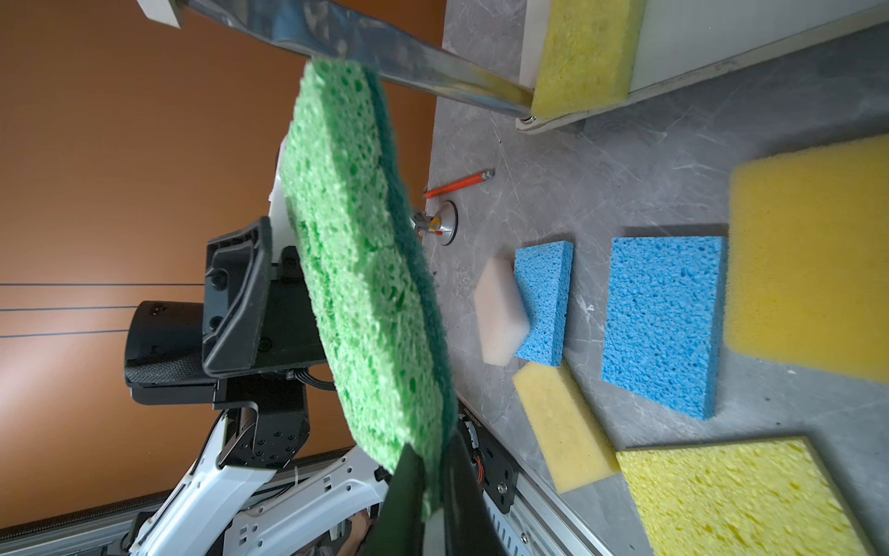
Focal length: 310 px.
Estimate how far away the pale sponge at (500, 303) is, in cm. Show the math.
Real size ≈ 11.8 cm
Endpoints: (493, 258), (509, 361)
Size in pixels = √((509 - 493)² + (361 - 258)²) = 104 px
Distance = focal length · real size / size in pixels = 310 · 11.8 / 104 = 35.2 cm
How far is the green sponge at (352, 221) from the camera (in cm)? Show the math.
Real size ≈ 11.7 cm
Endpoints: (311, 61), (429, 513)
Size in pixels = √((429 - 311)² + (513 - 61)²) = 467 px
Distance = focal length · real size / size in pixels = 310 · 11.7 / 467 = 7.8 cm
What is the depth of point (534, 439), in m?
0.371
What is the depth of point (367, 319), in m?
0.090
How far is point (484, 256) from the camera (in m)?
0.464
